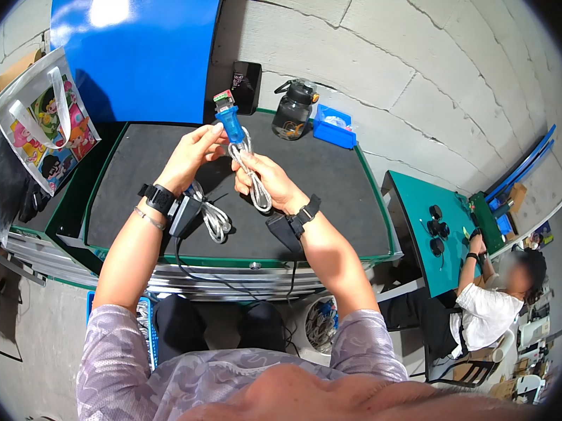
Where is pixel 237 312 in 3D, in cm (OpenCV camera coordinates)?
(-20.5, 49.1, 94.6)

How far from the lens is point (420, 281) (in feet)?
2.407

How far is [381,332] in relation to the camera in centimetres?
28.3

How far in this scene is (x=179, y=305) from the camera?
0.575 metres

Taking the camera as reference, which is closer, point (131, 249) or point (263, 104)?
point (131, 249)

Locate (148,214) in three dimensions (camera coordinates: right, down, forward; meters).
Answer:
(-0.196, 0.006, 0.279)

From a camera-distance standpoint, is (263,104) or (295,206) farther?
(263,104)

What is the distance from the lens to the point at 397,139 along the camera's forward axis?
0.773 metres

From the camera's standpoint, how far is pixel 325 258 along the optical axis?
36.2 centimetres

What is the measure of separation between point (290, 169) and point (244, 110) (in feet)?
0.768

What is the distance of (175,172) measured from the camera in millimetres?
297

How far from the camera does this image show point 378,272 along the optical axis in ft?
5.229

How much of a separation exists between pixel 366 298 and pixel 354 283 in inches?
1.50

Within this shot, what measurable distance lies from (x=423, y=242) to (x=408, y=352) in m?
1.164

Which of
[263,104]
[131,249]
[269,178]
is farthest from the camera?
[263,104]

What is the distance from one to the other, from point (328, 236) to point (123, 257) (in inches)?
12.98

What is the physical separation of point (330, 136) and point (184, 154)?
1.435ft

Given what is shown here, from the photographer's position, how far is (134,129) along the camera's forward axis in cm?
45.1

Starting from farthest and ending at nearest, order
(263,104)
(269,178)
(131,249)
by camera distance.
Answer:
(263,104) > (269,178) > (131,249)

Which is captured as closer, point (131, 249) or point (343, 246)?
point (131, 249)

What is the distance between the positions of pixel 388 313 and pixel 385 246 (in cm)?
110.8

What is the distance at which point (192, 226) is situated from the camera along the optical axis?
0.346 meters

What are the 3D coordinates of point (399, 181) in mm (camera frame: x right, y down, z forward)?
(555, -137, 900)
